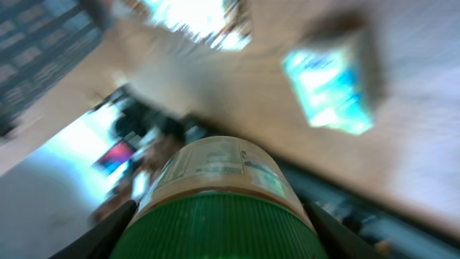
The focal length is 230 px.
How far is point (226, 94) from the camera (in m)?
0.36
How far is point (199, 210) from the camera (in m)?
0.06
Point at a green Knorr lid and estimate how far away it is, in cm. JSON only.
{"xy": [213, 224], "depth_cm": 5.9}
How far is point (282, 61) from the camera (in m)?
0.23
